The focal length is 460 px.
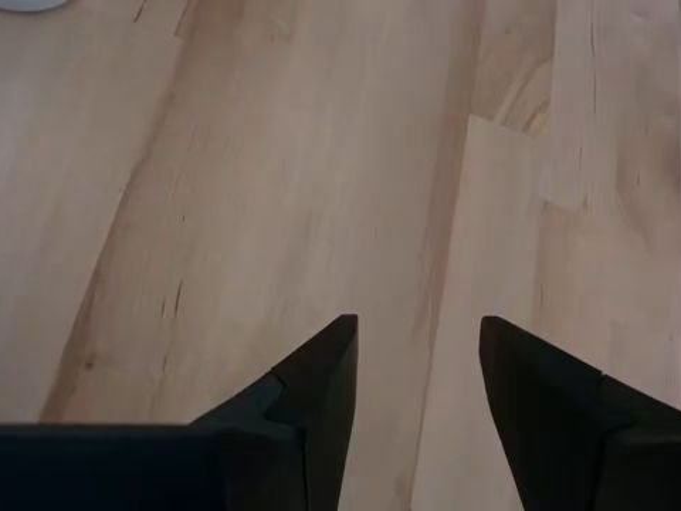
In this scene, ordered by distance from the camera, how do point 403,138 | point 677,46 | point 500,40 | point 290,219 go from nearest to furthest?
point 290,219 → point 403,138 → point 500,40 → point 677,46

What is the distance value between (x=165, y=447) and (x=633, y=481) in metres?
0.05

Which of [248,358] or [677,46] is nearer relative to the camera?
[248,358]

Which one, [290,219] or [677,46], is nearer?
[290,219]

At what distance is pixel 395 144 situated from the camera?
220 mm

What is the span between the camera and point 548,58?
253mm

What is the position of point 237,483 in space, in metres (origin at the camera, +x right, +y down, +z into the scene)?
(-0.008, 0.019, 0.039)

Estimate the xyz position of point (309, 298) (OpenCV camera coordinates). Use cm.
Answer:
(-1.2, 1.8, 19.5)

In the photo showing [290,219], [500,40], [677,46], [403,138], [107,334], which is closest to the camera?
[107,334]

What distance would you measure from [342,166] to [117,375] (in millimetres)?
124

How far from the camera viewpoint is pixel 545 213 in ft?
0.75

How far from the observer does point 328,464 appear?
0.07m

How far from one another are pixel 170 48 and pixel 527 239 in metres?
0.19

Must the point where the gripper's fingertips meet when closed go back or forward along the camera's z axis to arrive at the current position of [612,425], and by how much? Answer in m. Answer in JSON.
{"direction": "back", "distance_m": 0.052}

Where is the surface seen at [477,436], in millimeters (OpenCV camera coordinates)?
(60, 79, 194)

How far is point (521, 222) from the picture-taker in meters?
0.22

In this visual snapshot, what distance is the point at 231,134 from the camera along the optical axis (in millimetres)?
205

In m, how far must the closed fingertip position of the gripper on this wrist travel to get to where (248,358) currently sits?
0.10

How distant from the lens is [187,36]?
0.21 m

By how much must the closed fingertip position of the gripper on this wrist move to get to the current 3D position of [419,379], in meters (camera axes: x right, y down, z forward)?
(0.014, 0.033, 0.087)

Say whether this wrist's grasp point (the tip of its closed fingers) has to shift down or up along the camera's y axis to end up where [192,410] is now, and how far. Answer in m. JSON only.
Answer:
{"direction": "down", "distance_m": 0.038}

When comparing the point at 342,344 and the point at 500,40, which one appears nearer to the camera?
the point at 342,344

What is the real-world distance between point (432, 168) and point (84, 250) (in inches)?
5.97

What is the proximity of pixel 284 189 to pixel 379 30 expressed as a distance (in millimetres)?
101

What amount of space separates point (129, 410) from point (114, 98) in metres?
0.12

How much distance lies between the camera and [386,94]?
22.5 cm

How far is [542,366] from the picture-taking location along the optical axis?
0.243 feet
